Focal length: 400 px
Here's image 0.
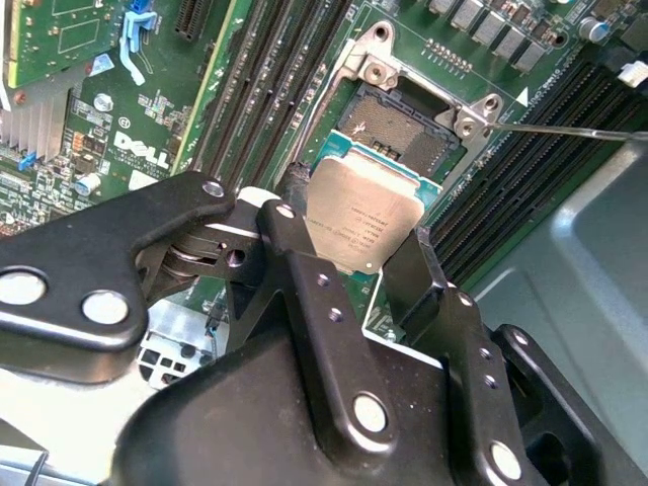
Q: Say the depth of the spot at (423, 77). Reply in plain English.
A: Approximately 16.4 cm.
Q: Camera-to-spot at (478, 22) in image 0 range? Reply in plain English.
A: Roughly 14.8 cm from the viewpoint.
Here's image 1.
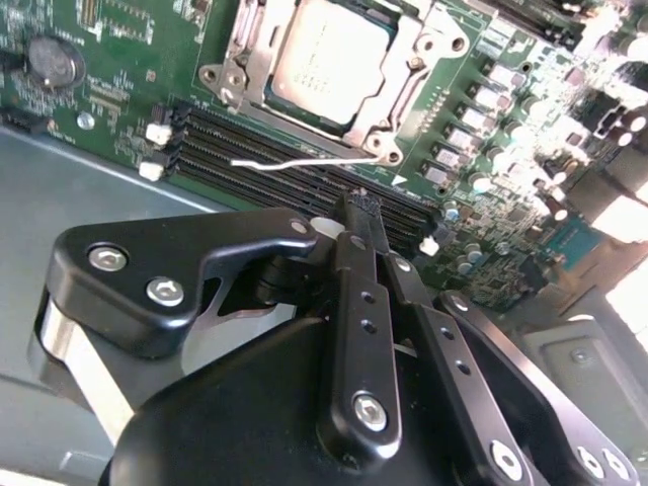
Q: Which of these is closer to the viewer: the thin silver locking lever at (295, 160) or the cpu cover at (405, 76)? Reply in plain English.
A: That's the cpu cover.
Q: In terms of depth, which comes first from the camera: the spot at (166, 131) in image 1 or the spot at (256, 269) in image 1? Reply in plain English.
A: Should be the spot at (256, 269) in image 1.
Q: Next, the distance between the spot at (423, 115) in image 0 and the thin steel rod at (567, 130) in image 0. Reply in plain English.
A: It comes to 5.8 cm.
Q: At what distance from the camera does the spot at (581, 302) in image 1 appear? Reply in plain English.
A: 20.2 cm, roughly.
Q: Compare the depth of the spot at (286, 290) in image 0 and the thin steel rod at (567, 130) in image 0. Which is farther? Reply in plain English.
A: The thin steel rod at (567, 130) in image 0 is the farther one.
